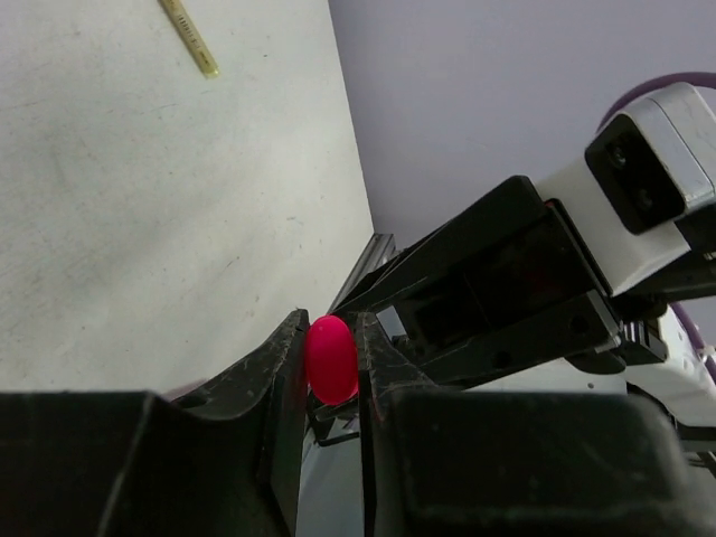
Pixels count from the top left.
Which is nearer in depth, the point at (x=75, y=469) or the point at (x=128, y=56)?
point at (x=75, y=469)

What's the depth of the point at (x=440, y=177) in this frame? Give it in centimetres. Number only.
70.9

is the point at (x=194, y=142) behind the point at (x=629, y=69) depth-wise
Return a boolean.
False

